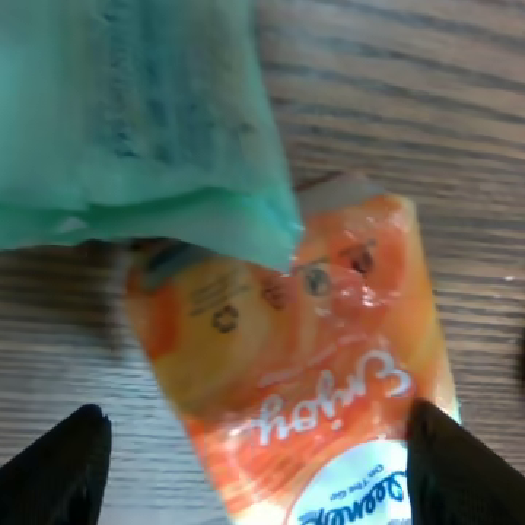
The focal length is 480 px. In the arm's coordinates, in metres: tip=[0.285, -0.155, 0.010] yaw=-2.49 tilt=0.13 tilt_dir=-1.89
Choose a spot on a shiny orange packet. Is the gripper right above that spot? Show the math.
Shiny orange packet: at (293, 381)
Where the gripper would land: (247, 431)
Offset right in the picture ≈ 0.006 m
Offset up in the picture ≈ 0.019 m
Picture right, in the arm's axes = (cos(yaw), sin(yaw)) = (cos(-2.49), sin(-2.49)) = (-0.795, -0.606)
Picture up, in the arm's axes = (-sin(yaw), cos(yaw)) = (0.606, -0.795)
Move = offset right · picture right + offset up · picture up = 0.006 · (-0.795, -0.606) + 0.019 · (0.606, -0.795) = (0.007, -0.019) m
New position = tip + move = (0.285, -0.155) + (0.007, -0.019) = (0.292, -0.174) m
Length of the move = √(0.007² + (-0.019)²) = 0.02025 m
Lined up (within 0.02 m)? 0.02025 ≥ 0.02, so no
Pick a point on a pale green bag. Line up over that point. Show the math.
Pale green bag: at (34, 118)
Where the gripper would land: (247, 431)
Offset right in the picture ≈ -0.030 m
Offset up in the picture ≈ 0.061 m
Picture right, in the arm's axes = (cos(yaw), sin(yaw)) = (cos(-2.49), sin(-2.49)) = (-0.795, -0.606)
Picture up, in the arm's axes = (-sin(yaw), cos(yaw)) = (0.606, -0.795)
Move = offset right · picture right + offset up · picture up = -0.030 · (-0.795, -0.606) + 0.061 · (0.606, -0.795) = (0.061, -0.030) m
New position = tip + move = (0.285, -0.155) + (0.061, -0.030) = (0.346, -0.185) m
Length of the move = √(0.061² + (-0.030)²) = 0.068 m
Lined up already (within 0.02 m)? 0.068 ≥ 0.02, so no
